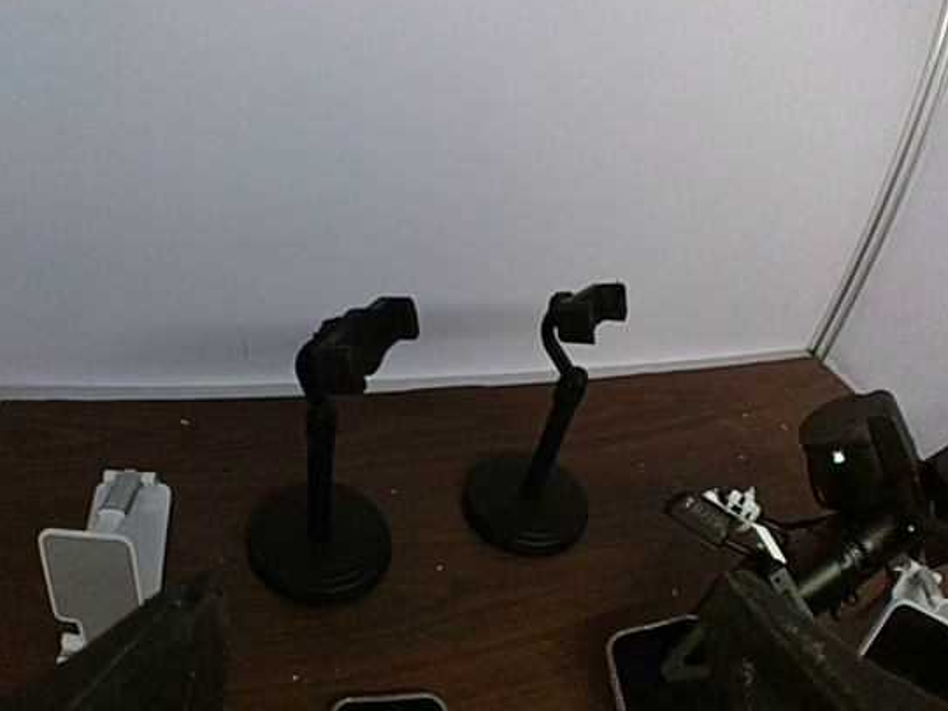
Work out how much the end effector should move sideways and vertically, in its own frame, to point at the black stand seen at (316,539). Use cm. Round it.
11 left / 24 down

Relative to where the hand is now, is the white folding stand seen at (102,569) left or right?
left

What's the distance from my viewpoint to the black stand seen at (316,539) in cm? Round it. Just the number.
41

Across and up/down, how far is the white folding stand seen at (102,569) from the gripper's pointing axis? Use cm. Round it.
22 left / 18 down

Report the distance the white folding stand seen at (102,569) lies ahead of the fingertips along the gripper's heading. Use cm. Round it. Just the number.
13

